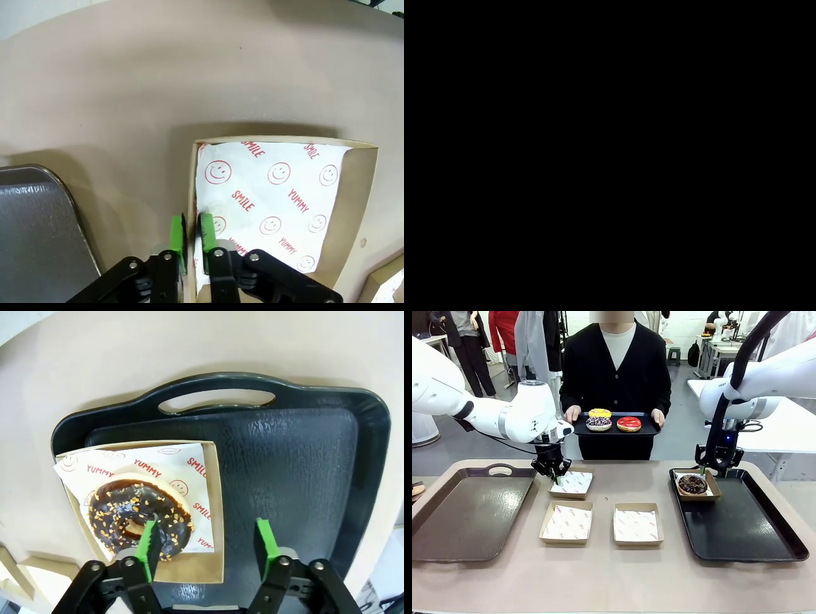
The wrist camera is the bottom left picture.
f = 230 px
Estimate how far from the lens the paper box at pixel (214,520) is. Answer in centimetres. Its depth is about 18.2 cm.
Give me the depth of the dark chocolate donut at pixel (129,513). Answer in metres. Roughly 0.172 m from the viewpoint.
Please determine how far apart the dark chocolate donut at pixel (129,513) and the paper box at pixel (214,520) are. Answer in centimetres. About 6.8 cm.
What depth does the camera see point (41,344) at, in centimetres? Roughly 14.9 cm from the viewpoint.
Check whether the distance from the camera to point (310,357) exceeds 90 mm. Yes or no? yes
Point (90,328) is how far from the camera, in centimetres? About 14.6 cm from the camera.
